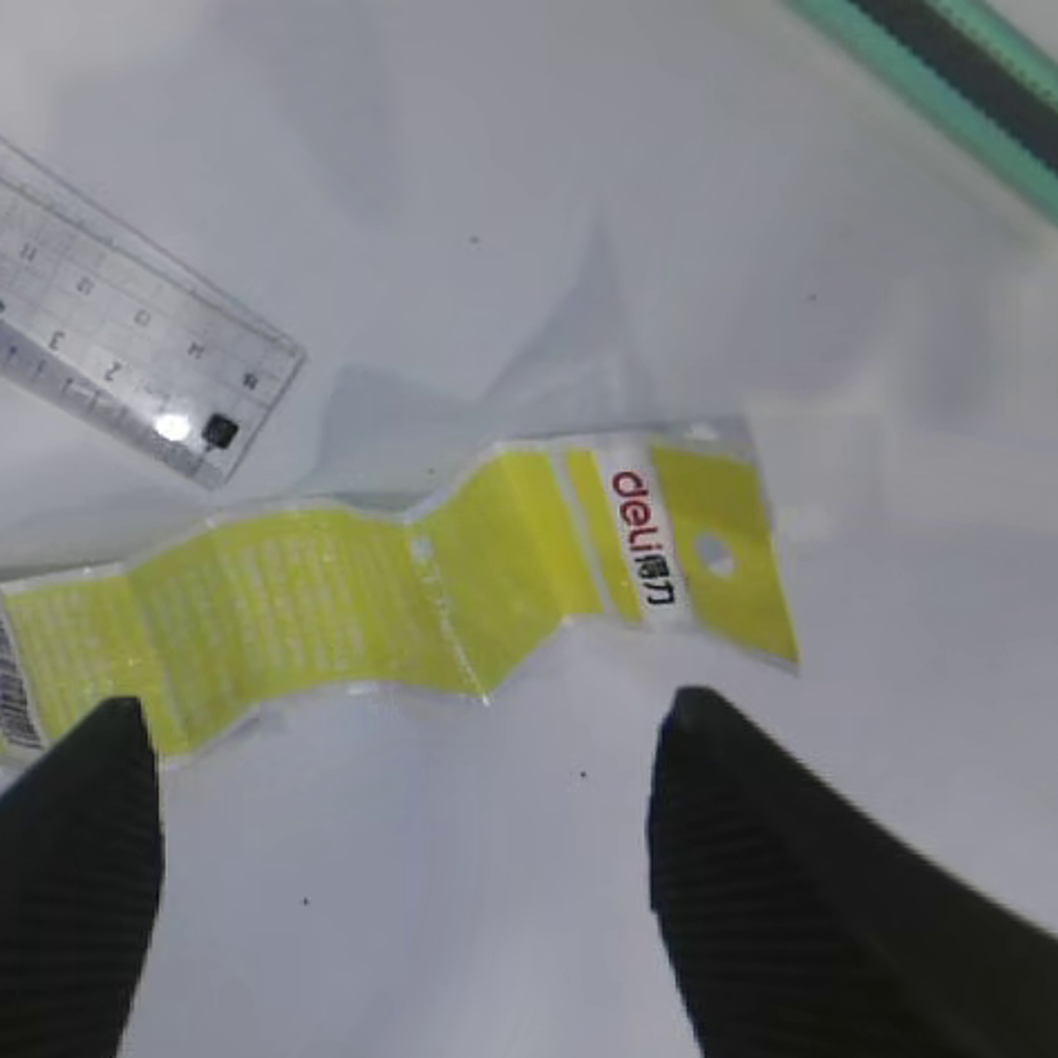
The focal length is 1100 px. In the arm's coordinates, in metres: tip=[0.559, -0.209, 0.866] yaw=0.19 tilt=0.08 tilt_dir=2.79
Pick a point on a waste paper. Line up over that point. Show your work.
Waste paper: pixel (383, 591)
Going straight down, the gripper lands at: (415, 525)
Gap right in the picture ~ -0.005 m
Gap up in the picture ~ -0.015 m
Picture right, in the arm's axes = (cos(yaw), sin(yaw)) = (cos(0.19), sin(0.19)) = (0.982, 0.189)
Picture up, in the arm's axes = (-sin(yaw), cos(yaw)) = (-0.189, 0.982)
Move = gap right * picture right + gap up * picture up = -0.005 * (0.982, 0.189) + (-0.015) * (-0.189, 0.982) = (-0.002, -0.016) m
Goal = tip + move = (0.559, -0.209) + (-0.002, -0.016) = (0.557, -0.225) m
Length of the move = sqrt((-0.002)**2 + (-0.016)**2) = 0.016 m
Lined up before the move (within 0.02 m)? 0.016 < 0.02, so yes
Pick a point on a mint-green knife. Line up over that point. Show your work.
Mint-green knife: pixel (996, 115)
Going straight down, the gripper lands at: (415, 525)
Gap right in the picture ~ 0.085 m
Gap up in the picture ~ 0.061 m
Picture right, in the arm's axes = (cos(yaw), sin(yaw)) = (cos(0.19), sin(0.19)) = (0.982, 0.189)
Picture up, in the arm's axes = (-sin(yaw), cos(yaw)) = (-0.189, 0.982)
Move = gap right * picture right + gap up * picture up = 0.085 * (0.982, 0.189) + 0.061 * (-0.189, 0.982) = (0.072, 0.076) m
Goal = tip + move = (0.559, -0.209) + (0.072, 0.076) = (0.631, -0.133) m
Length of the move = sqrt(0.072**2 + 0.076**2) = 0.105 m
Lined up before the move (within 0.02 m)? 0.105 >= 0.02, so no
